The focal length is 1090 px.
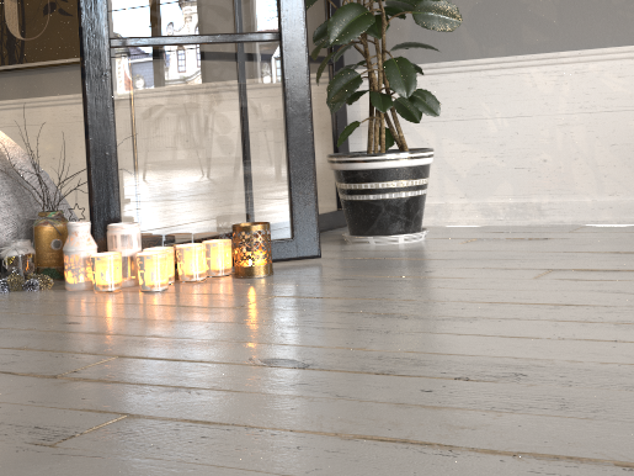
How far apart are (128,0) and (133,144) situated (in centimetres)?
40

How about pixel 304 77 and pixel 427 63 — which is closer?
pixel 304 77

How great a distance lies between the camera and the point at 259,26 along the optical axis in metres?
3.10

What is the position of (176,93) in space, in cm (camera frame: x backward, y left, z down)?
(-306, 40, -41)

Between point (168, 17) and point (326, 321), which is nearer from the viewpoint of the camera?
point (326, 321)

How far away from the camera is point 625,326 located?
199cm

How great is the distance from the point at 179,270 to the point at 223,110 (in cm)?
49

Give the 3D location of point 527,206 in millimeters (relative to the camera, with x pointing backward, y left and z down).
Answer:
(-3825, -743, -111)

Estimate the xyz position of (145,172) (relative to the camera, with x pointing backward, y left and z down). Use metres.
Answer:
(-3.07, 0.48, -0.19)

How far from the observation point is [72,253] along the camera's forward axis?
9.58 ft

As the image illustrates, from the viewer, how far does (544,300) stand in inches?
90.8

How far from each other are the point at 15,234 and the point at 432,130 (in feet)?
5.15

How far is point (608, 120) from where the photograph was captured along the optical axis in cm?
365

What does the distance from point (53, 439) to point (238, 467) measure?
322 mm

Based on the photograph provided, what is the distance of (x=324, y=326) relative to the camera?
2.20 m

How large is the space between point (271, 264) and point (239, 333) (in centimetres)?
81

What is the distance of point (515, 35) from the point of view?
12.4 feet

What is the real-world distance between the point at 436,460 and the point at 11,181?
88.8 inches

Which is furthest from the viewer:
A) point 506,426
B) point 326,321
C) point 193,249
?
point 193,249

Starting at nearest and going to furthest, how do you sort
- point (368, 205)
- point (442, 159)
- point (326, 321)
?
point (326, 321) → point (368, 205) → point (442, 159)

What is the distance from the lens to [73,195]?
4974mm

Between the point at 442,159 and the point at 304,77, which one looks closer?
the point at 304,77

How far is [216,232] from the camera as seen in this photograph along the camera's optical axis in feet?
10.3
